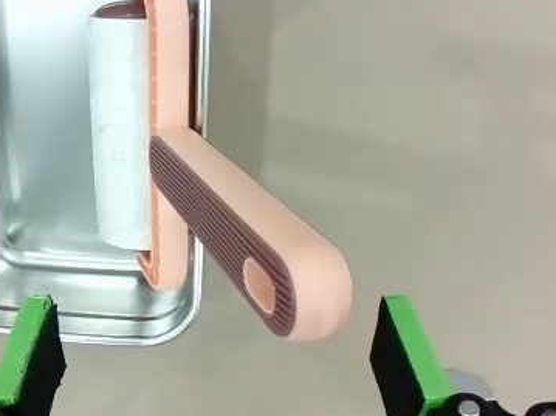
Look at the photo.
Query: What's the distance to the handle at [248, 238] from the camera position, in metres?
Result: Around 0.135 metres
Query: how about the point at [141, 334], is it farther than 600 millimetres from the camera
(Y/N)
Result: N
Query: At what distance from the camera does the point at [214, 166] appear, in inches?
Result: Around 6.6 inches
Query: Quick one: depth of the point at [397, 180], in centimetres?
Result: Around 28.3 centimetres
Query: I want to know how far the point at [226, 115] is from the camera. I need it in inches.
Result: Around 10.3 inches
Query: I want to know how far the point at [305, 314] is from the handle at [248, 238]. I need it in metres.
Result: Around 0.025 metres
